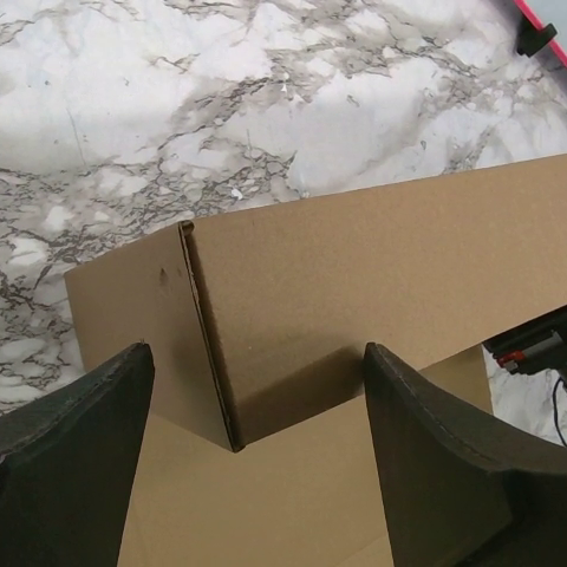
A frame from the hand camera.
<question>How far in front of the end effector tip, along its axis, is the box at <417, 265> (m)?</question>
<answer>That'd be 0.029 m.</answer>
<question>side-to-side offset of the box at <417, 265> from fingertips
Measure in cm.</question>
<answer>My estimate is 5.1 cm to the right.</answer>
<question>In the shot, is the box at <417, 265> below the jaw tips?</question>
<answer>No.</answer>
